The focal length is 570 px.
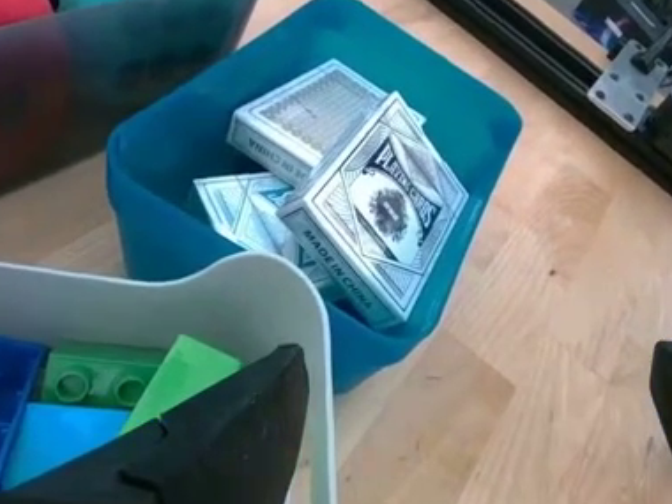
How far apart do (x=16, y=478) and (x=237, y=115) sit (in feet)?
0.55

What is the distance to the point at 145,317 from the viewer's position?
0.19 m

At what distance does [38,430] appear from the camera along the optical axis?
170 millimetres

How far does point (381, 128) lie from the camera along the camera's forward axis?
254 mm

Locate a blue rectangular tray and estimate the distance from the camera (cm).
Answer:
(462, 124), 31.6 cm

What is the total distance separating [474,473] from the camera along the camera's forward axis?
0.24 m

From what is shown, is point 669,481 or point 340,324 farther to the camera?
point 669,481

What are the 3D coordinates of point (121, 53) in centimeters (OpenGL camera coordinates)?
(-8.3, 7.8, -24.0)

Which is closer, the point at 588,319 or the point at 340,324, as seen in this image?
the point at 340,324

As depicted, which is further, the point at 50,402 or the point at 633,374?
the point at 633,374

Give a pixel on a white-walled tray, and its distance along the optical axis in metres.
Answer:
(119,299), 0.186 metres

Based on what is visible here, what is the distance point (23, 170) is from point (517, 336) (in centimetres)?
23.9

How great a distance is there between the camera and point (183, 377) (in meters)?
0.16

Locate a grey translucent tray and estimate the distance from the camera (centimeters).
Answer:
(101, 45), 22.9 centimeters

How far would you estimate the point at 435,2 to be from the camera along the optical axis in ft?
1.61

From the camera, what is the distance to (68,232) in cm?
25.1

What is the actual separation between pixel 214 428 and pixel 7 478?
0.12m

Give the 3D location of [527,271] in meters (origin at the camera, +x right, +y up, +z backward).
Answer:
(0.115, -0.012, -0.331)

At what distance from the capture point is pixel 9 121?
0.732 ft

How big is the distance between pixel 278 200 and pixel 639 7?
3.24 metres
